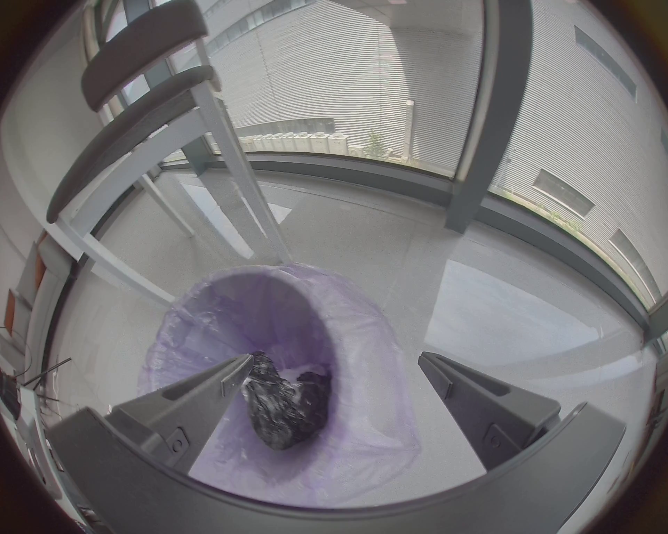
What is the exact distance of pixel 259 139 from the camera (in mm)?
715

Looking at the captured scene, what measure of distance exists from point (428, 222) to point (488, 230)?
7.75 inches

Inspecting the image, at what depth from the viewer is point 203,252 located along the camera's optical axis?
0.549 metres

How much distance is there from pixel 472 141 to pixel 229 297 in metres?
0.548

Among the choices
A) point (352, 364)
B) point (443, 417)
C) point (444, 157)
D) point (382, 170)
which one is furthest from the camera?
point (382, 170)

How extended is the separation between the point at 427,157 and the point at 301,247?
473mm

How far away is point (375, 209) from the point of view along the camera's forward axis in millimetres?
532

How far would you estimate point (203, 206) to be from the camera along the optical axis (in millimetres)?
719

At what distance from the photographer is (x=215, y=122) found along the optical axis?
0.581ft

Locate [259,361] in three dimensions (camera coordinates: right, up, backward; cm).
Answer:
(-8.5, -10.9, -18.7)

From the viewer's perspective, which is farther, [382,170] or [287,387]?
[382,170]

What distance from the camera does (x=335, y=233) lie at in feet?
1.643

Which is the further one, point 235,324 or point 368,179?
point 368,179

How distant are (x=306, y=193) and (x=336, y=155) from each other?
0.197m

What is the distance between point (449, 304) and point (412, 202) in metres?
0.336

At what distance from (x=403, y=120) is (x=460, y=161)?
0.661 feet

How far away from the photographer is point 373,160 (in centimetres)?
57.2

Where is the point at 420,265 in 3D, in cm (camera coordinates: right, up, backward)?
(21.1, 0.4, -41.0)

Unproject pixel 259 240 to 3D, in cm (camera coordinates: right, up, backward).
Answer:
(-22.6, 8.2, -52.8)

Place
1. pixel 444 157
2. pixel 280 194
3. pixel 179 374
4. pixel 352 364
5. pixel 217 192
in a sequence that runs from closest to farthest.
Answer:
pixel 352 364, pixel 179 374, pixel 444 157, pixel 280 194, pixel 217 192

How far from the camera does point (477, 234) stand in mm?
429

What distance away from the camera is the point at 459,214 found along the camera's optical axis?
399 millimetres

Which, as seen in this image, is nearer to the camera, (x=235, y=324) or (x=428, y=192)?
(x=235, y=324)
